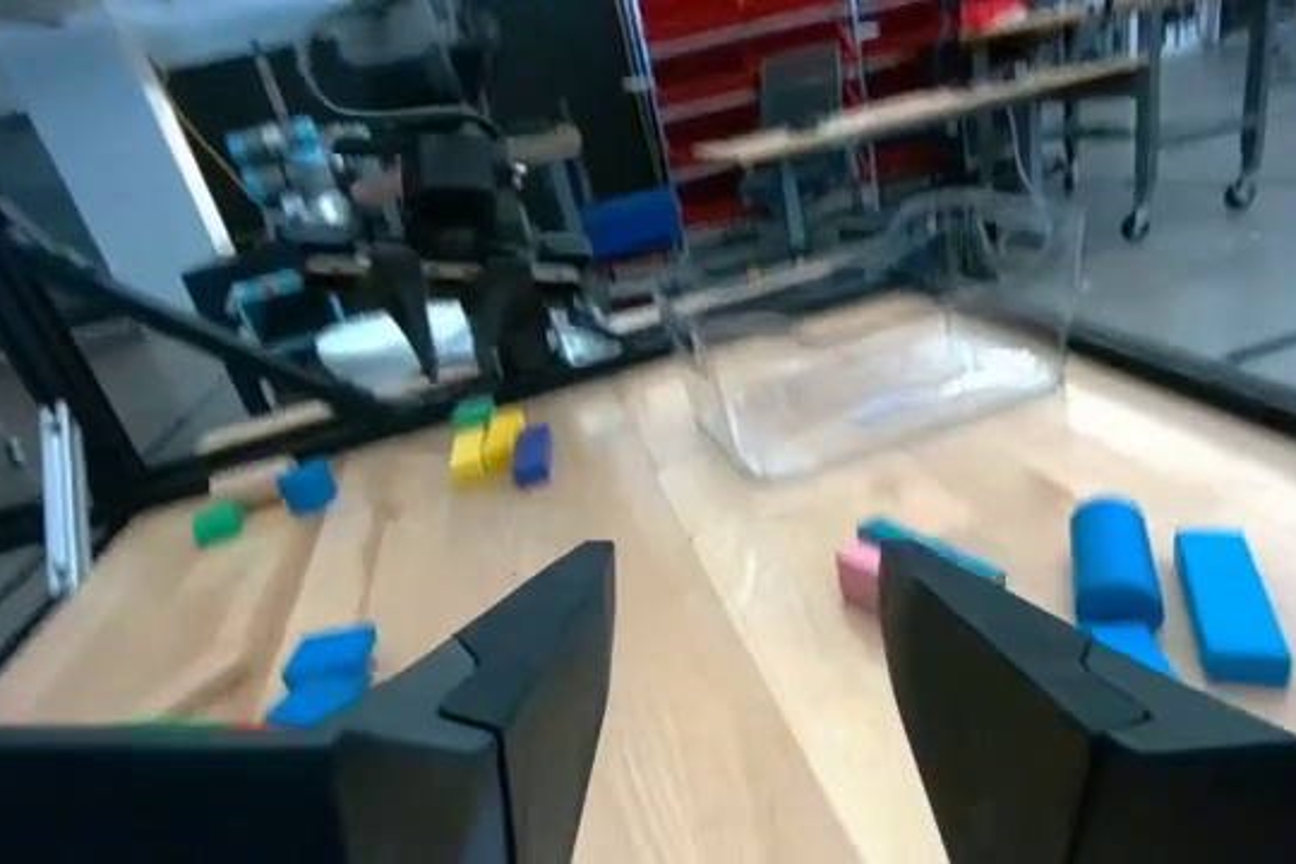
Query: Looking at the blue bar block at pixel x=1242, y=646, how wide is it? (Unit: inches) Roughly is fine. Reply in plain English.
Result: Width-wise, the blue bar block at pixel x=1242, y=646 comes in at 1 in.
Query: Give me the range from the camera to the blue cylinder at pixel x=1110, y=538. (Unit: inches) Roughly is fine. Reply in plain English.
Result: The range from the camera to the blue cylinder at pixel x=1110, y=538 is 12 in.
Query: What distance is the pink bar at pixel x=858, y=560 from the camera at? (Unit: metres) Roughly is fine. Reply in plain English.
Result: The depth of the pink bar at pixel x=858, y=560 is 0.35 m.
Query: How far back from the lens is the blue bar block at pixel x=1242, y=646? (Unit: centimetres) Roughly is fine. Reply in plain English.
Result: The blue bar block at pixel x=1242, y=646 has a depth from the camera of 27 cm.
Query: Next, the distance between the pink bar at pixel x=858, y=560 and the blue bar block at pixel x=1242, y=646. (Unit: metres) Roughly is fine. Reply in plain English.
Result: The real-world distance between the pink bar at pixel x=858, y=560 and the blue bar block at pixel x=1242, y=646 is approximately 0.14 m.
